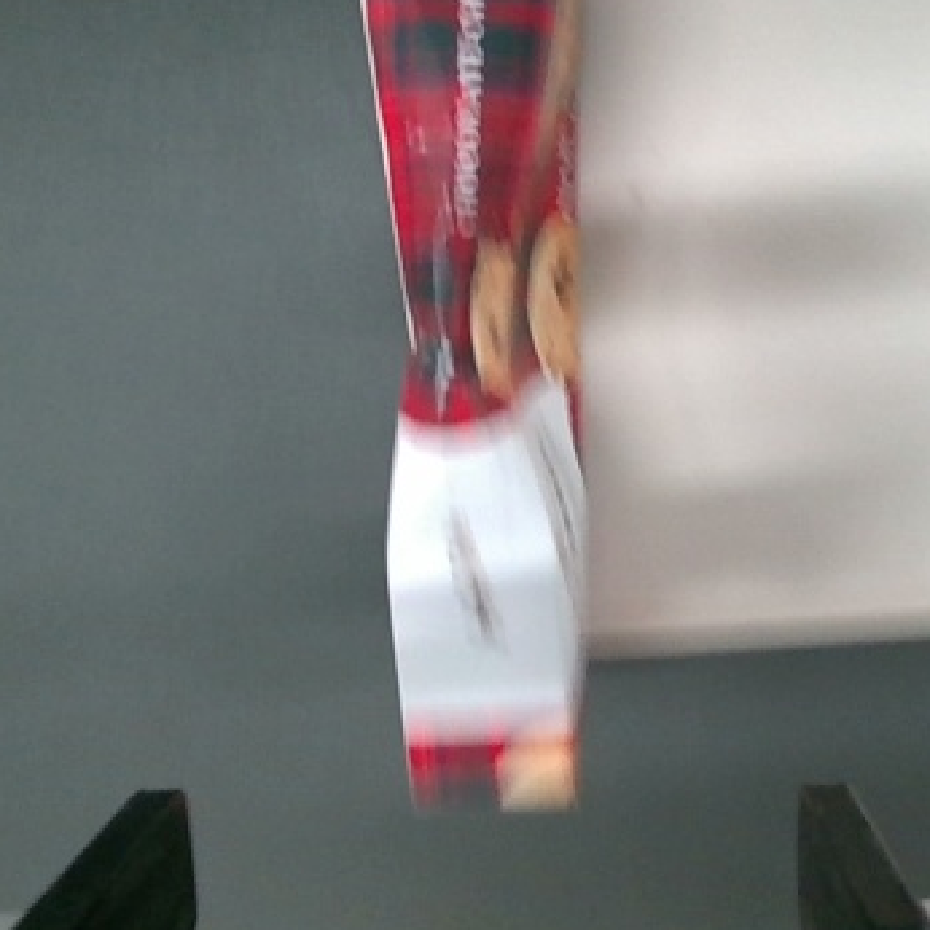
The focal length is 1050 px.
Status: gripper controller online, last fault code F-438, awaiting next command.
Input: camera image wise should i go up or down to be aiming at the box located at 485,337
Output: Should be up.
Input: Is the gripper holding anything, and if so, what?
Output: No, the gripper's fingers are apart and not holding anything.
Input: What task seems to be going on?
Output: The gripper seems to be moving toward a red plaid cookie package, perhaps to pick it up.
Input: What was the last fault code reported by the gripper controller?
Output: The last fault code was F-438.
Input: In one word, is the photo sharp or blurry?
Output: Blurry
